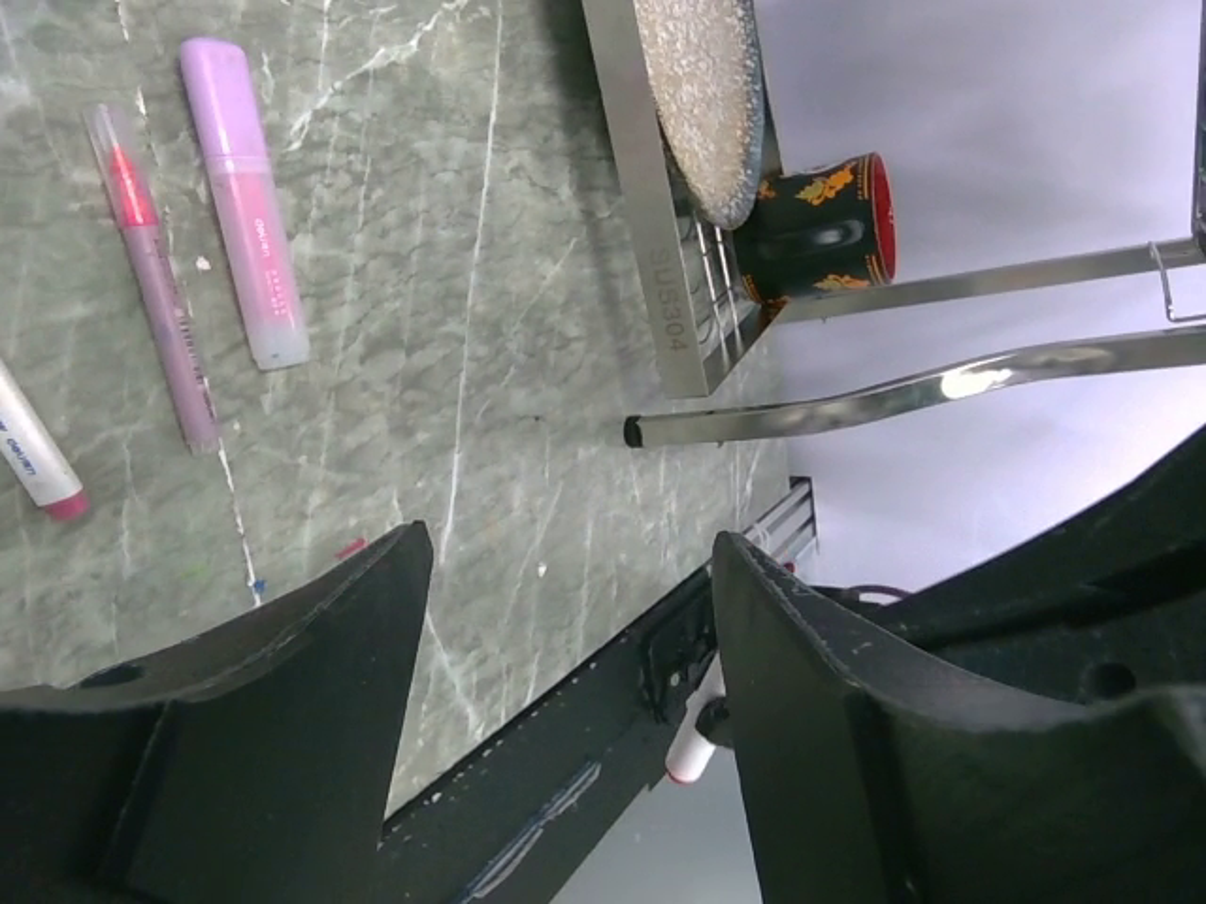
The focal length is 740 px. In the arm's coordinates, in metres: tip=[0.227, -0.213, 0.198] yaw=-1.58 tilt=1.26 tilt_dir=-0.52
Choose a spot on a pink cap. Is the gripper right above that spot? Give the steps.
Pink cap: at (215, 66)
Going straight down, the gripper lands at: (127, 531)
Offset right in the picture ≈ 0.006 m
Offset up in the picture ≈ 0.164 m
Picture right, in the arm's axes = (cos(yaw), sin(yaw)) = (cos(-1.58), sin(-1.58)) = (-0.009, -1.000)
Picture up, in the arm's axes = (-sin(yaw), cos(yaw)) = (1.000, -0.009)
Move = offset right × picture right + offset up × picture up = 0.006 × (-0.009, -1.000) + 0.164 × (1.000, -0.009) = (0.164, -0.007) m
New position = tip + move = (0.227, -0.213) + (0.164, -0.007) = (0.391, -0.220) m
Distance to move = √(0.164² + (-0.007)²) = 0.164 m
Lined up (within 0.02 m)? 0.164 ≥ 0.02, so no
